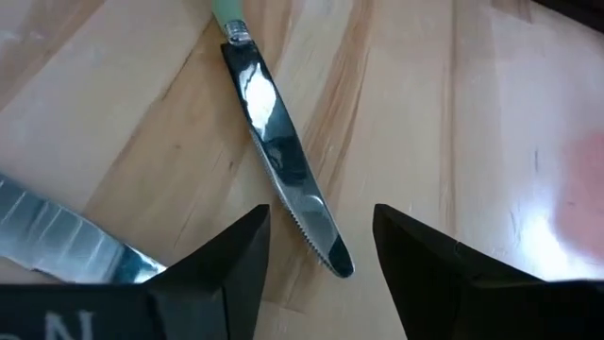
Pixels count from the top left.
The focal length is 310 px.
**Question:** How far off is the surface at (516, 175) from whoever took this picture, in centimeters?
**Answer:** Close to 15.9 cm.

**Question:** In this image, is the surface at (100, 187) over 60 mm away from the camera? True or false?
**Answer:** true

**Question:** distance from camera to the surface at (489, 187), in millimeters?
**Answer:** I'd say 151 mm.

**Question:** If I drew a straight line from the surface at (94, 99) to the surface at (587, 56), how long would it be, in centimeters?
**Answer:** My estimate is 32.0 cm.

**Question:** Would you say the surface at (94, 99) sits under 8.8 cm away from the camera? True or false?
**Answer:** false

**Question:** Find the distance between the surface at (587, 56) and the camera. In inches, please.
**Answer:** I'd say 9.1 in.

